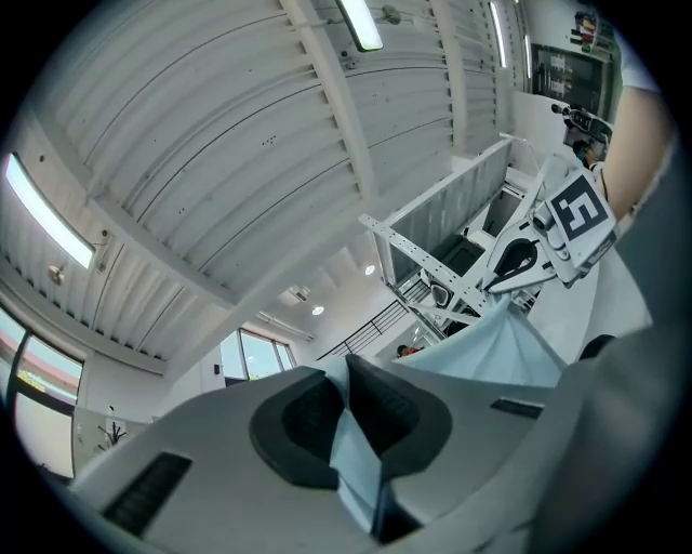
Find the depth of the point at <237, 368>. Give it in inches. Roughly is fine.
128 in
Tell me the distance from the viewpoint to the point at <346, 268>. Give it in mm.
6874 mm
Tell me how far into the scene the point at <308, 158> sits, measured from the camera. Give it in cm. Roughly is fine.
124 cm
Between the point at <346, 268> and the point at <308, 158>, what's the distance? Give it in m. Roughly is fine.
5.70 m
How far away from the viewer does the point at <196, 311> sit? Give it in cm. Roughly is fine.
150 cm
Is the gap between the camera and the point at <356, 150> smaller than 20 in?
no
